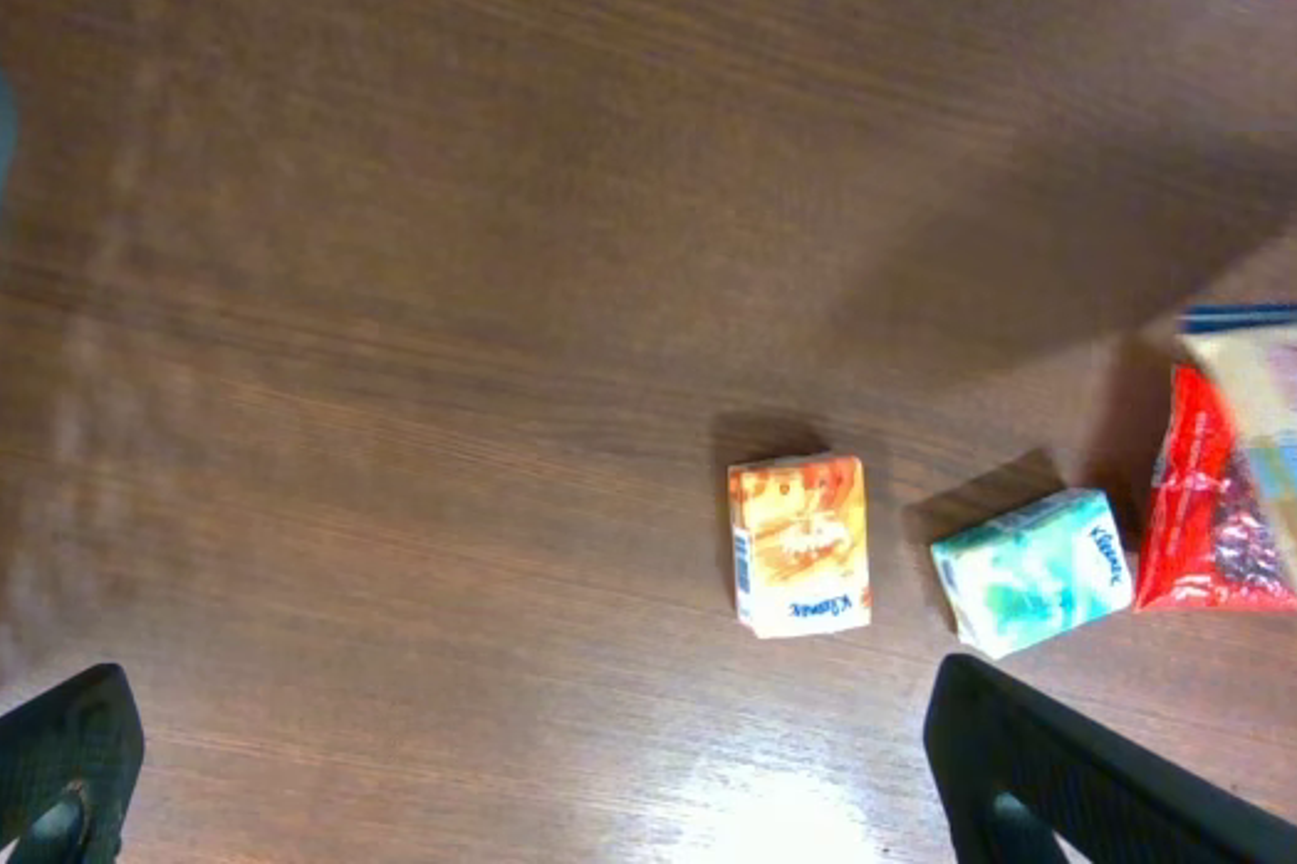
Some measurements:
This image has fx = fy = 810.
Euclidean the red bag seen at column 1211, row 555–the packet seen at column 798, row 496 (cm)	19
the red bag seen at column 1211, row 555 distance from viewpoint (cm)	36
the packet seen at column 798, row 496 breadth (cm)	6
